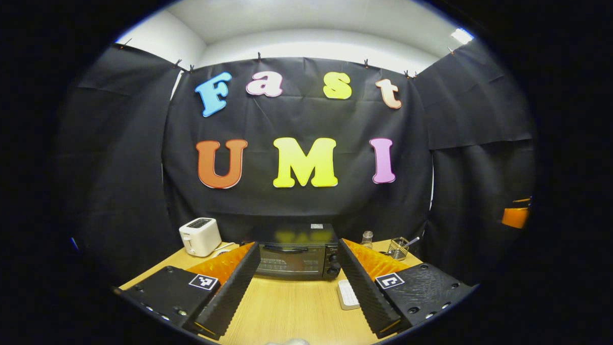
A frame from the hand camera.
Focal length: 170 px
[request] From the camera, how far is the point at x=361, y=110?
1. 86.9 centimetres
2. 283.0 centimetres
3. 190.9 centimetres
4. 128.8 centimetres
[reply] 1.
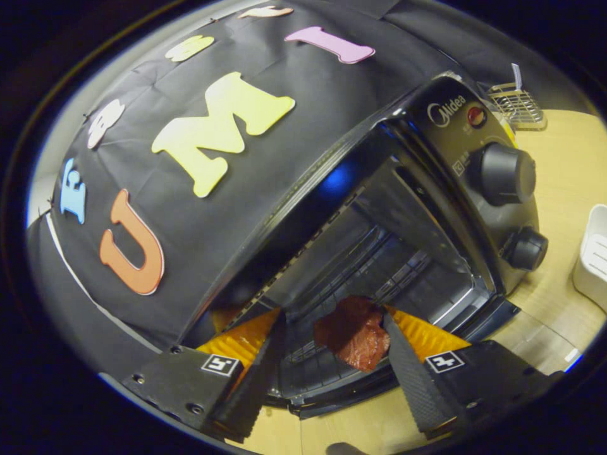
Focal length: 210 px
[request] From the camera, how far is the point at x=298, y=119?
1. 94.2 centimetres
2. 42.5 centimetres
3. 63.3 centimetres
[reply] 2.
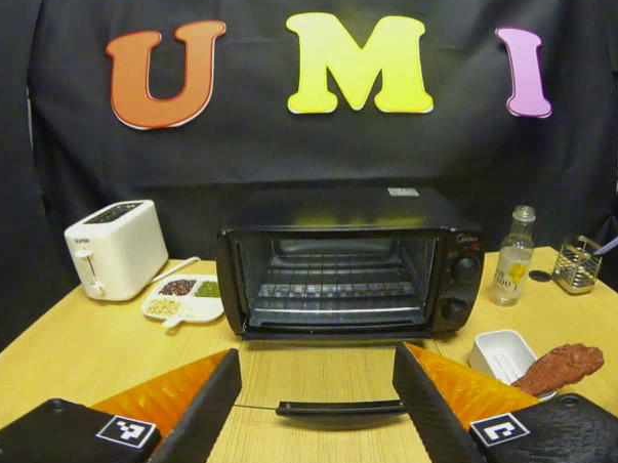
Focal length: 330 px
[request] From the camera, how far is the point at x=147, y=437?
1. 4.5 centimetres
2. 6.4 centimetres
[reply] 2.
